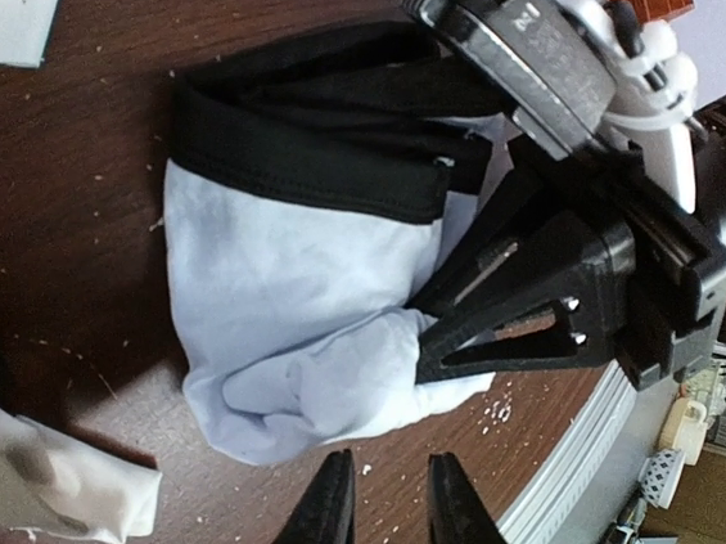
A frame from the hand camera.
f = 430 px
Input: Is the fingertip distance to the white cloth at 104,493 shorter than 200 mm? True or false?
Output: true
